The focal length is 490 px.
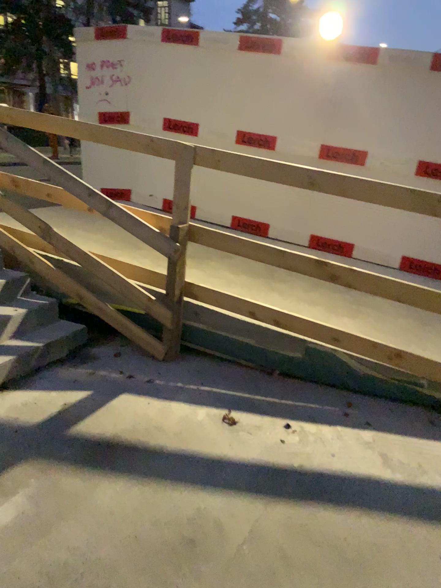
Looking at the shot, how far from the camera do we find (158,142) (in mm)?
3266

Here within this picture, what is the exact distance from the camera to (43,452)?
2.48 meters

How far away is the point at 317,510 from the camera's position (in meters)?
2.10

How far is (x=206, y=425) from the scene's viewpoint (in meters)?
2.76

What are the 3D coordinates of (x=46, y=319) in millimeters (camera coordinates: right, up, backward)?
(-1343, -245, -3758)

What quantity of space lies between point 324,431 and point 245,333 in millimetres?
932

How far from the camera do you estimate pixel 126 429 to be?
2707 millimetres

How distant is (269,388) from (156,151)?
68.5 inches

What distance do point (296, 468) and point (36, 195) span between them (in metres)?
3.10

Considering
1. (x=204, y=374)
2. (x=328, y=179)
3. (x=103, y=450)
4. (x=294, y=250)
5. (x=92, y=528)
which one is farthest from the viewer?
(x=204, y=374)

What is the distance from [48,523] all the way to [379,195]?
7.67 ft

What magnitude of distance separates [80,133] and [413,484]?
119 inches

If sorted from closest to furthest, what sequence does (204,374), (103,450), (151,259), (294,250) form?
1. (103,450)
2. (294,250)
3. (204,374)
4. (151,259)

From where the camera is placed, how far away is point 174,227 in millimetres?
3365

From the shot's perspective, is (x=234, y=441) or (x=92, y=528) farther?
(x=234, y=441)

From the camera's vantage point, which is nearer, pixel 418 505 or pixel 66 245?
pixel 418 505

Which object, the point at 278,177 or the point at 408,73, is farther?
the point at 408,73

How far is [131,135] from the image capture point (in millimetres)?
3340

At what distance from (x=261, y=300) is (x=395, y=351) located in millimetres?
1149

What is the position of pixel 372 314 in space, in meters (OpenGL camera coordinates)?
(1.17, -0.21, -3.72)

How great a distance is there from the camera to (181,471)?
236 centimetres

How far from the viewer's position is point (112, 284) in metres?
3.59

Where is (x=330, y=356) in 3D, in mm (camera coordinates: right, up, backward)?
(725, -446, -3166)
